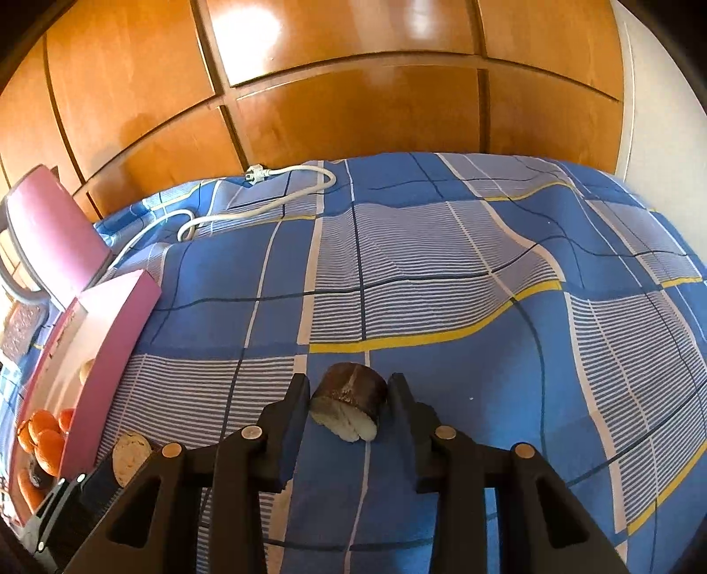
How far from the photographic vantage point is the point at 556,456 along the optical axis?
0.083 m

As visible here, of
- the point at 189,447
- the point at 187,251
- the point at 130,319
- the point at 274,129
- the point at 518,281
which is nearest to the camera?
the point at 189,447

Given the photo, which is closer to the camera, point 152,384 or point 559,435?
point 559,435

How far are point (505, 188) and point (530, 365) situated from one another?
226mm

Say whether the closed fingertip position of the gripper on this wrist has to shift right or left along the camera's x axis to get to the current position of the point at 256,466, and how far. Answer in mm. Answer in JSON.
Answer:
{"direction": "left", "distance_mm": 27}

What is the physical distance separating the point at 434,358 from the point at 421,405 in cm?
4.9

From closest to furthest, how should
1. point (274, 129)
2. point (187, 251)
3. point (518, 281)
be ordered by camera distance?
1. point (518, 281)
2. point (187, 251)
3. point (274, 129)

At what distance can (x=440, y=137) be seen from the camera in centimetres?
33.7

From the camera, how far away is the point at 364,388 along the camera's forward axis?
10.5 cm

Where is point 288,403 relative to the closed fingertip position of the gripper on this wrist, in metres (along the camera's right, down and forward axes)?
(-0.023, -0.002, -0.036)

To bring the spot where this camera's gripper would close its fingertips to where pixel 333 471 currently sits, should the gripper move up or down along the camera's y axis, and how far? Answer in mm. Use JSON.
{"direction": "down", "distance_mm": 37}

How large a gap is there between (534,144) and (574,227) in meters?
0.283

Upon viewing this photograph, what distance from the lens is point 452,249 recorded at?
0.193m

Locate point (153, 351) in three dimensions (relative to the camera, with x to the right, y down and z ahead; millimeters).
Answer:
(-154, 35, 173)

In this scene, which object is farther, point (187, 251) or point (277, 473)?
point (187, 251)

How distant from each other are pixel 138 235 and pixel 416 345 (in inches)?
17.11

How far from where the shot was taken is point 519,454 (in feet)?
0.201

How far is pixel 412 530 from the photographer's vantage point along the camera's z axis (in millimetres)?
80

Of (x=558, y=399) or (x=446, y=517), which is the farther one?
(x=558, y=399)

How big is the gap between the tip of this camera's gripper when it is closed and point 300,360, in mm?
37

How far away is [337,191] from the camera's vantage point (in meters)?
0.278

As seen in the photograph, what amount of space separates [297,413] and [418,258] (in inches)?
5.64

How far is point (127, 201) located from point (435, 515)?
2.048ft

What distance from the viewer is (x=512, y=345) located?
126mm

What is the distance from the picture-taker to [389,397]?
0.109 metres

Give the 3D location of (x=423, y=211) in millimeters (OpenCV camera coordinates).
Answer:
(70, -89, 233)

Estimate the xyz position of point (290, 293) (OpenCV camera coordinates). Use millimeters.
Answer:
(-41, -10, 191)
